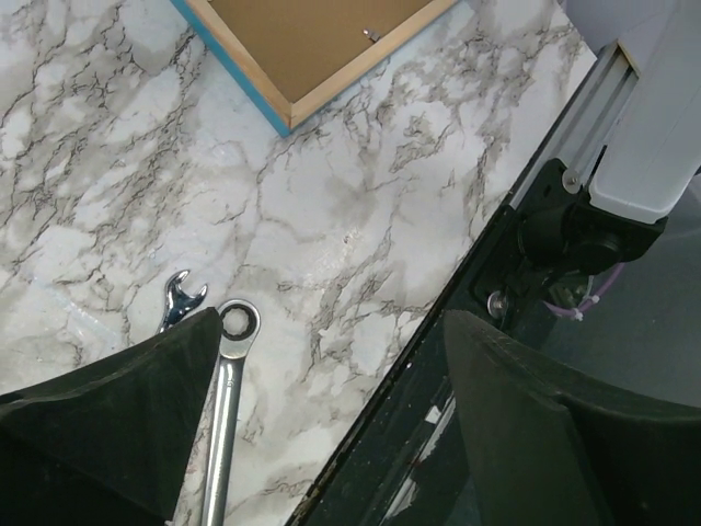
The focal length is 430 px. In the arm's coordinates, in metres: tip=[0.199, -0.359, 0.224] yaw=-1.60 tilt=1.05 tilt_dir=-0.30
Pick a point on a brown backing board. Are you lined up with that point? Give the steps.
Brown backing board: pixel (300, 41)
Where the gripper would land if it went straight down: (235, 319)
Gap right in the picture ≈ 0.043 m
Gap up in the picture ≈ 0.234 m
Picture right, in the arm's axes = (cos(yaw), sin(yaw)) = (cos(-1.60), sin(-1.60)) = (-0.029, -1.000)
Picture up, in the arm's axes = (-sin(yaw), cos(yaw)) = (1.000, -0.029)
Move = gap right × picture right + gap up × picture up = 0.043 × (-0.029, -1.000) + 0.234 × (1.000, -0.029) = (0.233, -0.050) m
New position = tip + move = (0.199, -0.359) + (0.233, -0.050) = (0.432, -0.409) m
Length of the move = √(0.233² + (-0.050)²) = 0.238 m
Lined up (within 0.02 m)? 0.238 ≥ 0.02, so no
